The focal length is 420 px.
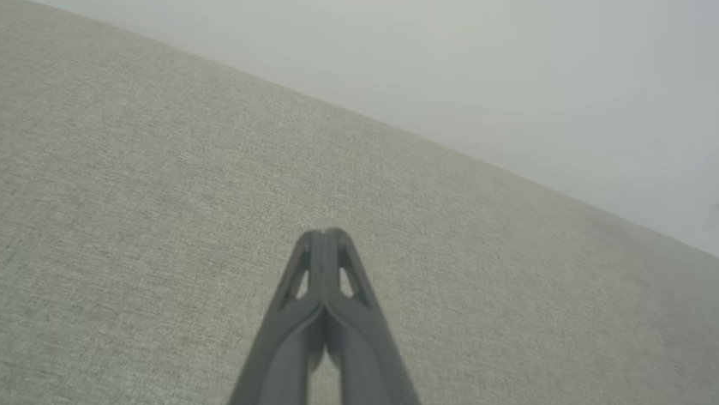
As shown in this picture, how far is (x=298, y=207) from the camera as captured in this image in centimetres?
28.7

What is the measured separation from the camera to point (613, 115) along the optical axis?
67.6 cm

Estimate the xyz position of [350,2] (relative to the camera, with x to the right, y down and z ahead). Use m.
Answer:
(-0.013, -0.278, 0.588)

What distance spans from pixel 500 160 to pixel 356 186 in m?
0.468

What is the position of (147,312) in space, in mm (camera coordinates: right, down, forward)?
(-98, 51, 190)

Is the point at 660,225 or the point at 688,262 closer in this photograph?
the point at 688,262

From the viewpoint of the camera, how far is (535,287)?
32.2 centimetres

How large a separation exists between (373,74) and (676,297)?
469mm

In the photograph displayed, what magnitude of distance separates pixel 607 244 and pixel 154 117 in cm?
43.3

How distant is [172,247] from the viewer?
0.222m

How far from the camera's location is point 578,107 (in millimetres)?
670

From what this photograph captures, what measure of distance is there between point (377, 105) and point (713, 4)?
0.479 metres

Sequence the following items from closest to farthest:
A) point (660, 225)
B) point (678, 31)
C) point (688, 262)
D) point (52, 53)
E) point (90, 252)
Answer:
1. point (90, 252)
2. point (52, 53)
3. point (688, 262)
4. point (678, 31)
5. point (660, 225)

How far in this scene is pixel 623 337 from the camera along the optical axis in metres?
0.318

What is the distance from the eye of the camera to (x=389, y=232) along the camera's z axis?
0.304 m

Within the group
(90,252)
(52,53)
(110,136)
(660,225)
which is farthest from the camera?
(660,225)

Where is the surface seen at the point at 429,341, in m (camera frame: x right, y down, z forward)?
(0.040, 0.079, 0.244)

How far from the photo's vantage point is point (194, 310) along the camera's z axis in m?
0.201

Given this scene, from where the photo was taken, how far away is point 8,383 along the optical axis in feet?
0.489

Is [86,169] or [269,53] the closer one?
[86,169]

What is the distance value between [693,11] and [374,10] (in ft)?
1.434

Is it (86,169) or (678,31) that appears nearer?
(86,169)

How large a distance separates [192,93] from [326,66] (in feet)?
1.047
